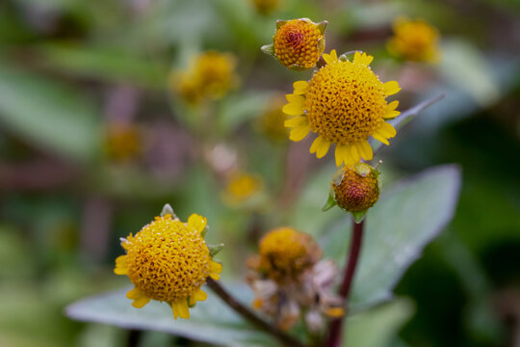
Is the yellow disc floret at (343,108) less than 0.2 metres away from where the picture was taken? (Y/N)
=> Y
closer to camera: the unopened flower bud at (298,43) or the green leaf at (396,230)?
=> the unopened flower bud
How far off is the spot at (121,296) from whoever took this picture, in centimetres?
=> around 11.5 centimetres
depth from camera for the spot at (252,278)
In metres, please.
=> around 0.109 metres
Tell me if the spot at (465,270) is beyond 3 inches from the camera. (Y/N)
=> Y
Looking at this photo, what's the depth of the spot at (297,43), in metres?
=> around 0.091 metres
